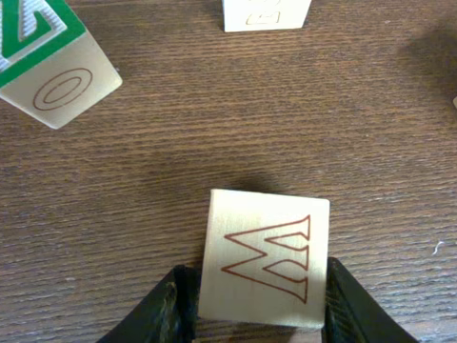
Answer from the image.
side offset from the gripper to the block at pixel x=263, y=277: Right: 0.5 cm.
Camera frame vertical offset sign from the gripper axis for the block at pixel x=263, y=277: Up.
